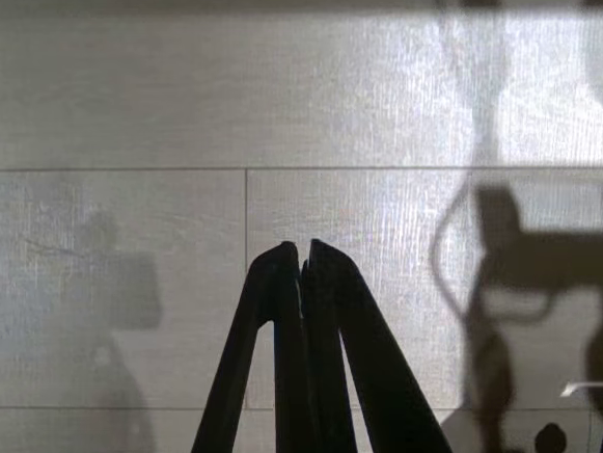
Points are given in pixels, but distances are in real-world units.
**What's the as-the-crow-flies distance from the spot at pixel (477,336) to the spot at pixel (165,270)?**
About 25.4 cm apart.

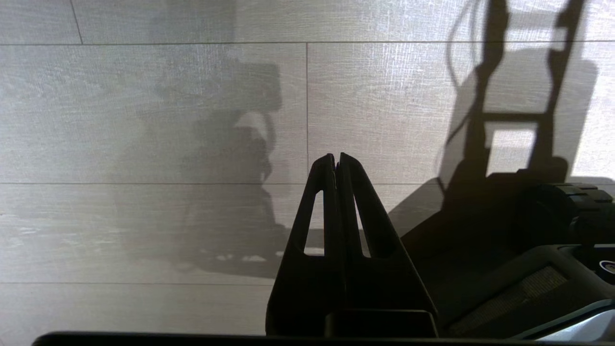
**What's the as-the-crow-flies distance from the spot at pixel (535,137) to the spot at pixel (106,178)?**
About 61.4 cm apart.

